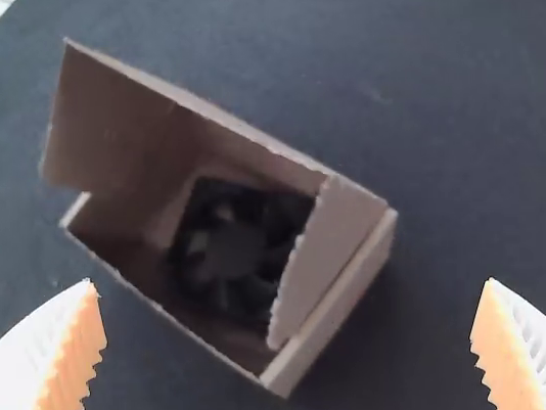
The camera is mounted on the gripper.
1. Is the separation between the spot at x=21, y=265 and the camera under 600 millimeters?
yes
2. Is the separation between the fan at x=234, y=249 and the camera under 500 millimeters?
yes
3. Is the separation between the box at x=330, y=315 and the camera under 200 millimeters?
no
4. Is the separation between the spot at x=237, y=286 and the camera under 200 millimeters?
no
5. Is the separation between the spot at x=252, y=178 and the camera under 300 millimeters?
no
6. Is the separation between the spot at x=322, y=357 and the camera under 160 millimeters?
no
